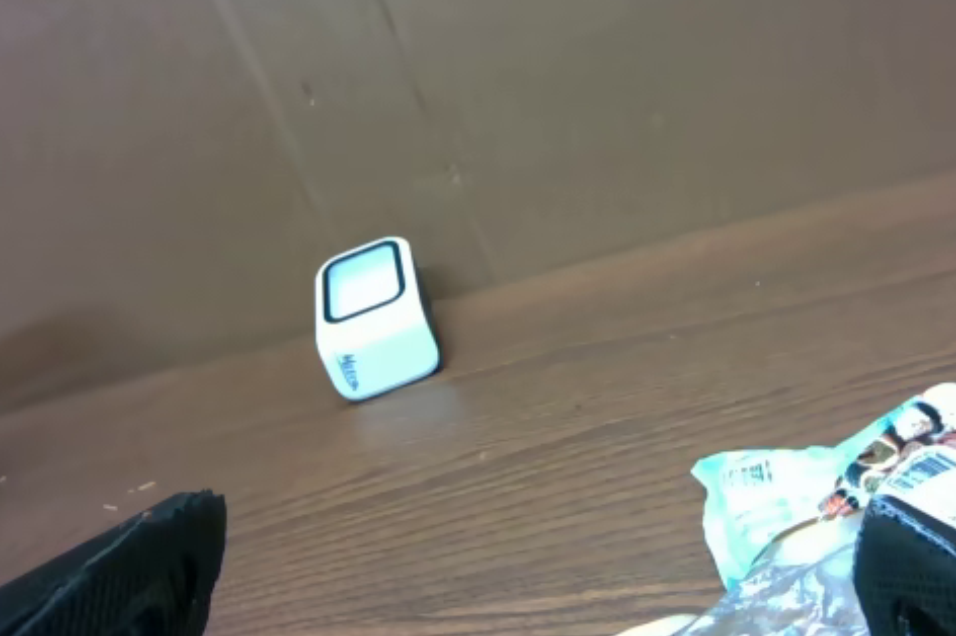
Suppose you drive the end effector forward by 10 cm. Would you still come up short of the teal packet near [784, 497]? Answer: yes
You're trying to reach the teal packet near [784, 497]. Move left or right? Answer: Right!
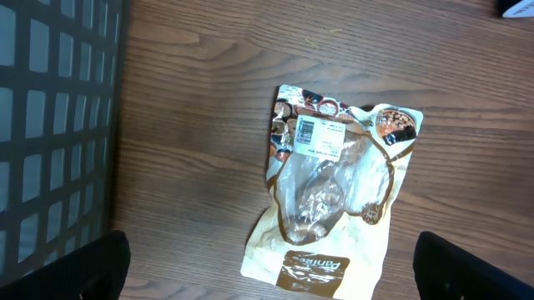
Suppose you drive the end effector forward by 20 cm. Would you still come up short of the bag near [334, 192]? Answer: no
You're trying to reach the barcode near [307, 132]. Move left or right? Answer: Right!
